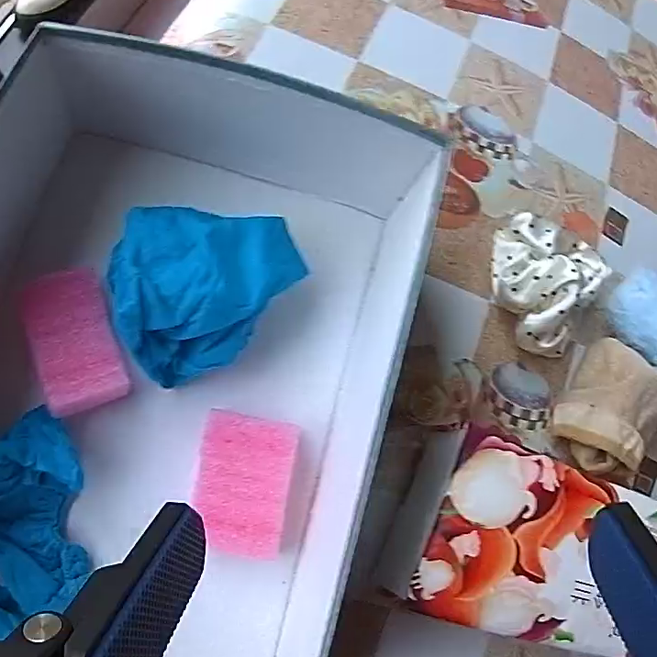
To grasp the pink foam sponge at 243,482, the gripper must open about 4.6 centimeters.
The small blue cloth at 192,279 lies at roughly 23.8 centimeters from the camera.
The distance from the camera to the pink foam sponge at 243,482 is 26.1 centimeters.
